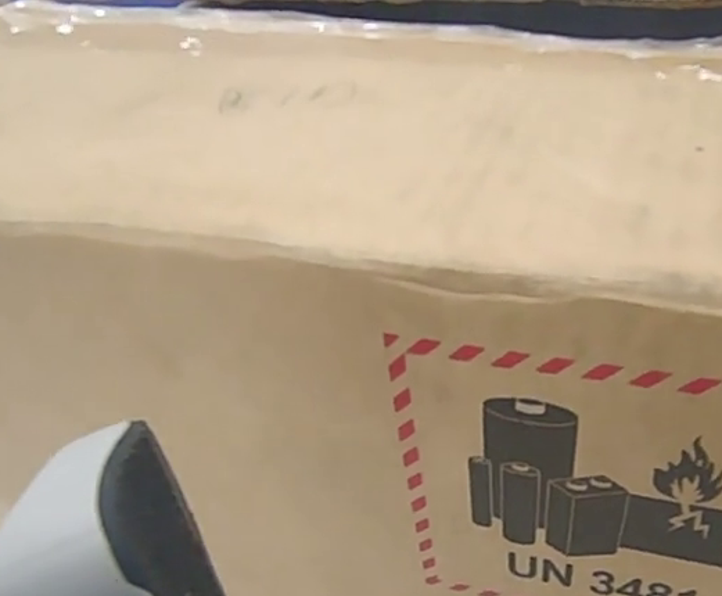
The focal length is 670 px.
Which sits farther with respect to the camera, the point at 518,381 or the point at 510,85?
the point at 510,85

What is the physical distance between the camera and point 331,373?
0.129m

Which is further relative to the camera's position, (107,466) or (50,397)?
(50,397)

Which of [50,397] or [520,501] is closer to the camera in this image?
[520,501]

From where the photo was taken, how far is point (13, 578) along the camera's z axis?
8.8cm

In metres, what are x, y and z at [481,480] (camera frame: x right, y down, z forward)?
(0.024, 0.037, 0.130)

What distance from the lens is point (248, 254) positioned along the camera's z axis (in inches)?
4.78

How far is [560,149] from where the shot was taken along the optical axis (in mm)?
130

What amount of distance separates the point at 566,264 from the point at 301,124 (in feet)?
0.231

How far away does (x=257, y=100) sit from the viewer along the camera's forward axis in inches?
6.36

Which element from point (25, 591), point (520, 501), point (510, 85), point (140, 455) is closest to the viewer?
point (25, 591)

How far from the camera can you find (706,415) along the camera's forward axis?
10.2 centimetres

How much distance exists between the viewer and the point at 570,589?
139 mm

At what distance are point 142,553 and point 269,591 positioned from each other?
112mm

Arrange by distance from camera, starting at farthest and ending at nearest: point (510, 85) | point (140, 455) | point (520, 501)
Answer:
point (510, 85)
point (520, 501)
point (140, 455)

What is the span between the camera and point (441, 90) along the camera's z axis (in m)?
0.154

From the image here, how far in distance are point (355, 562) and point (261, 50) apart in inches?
5.14

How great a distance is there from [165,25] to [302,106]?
0.227 ft

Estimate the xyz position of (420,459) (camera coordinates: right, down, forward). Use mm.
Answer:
(12, 33, 134)

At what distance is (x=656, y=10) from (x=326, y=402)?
137 millimetres

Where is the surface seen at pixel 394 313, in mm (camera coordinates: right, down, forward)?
(6, 3, 116)

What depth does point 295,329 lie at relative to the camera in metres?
0.127

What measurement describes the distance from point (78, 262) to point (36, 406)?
0.178 feet
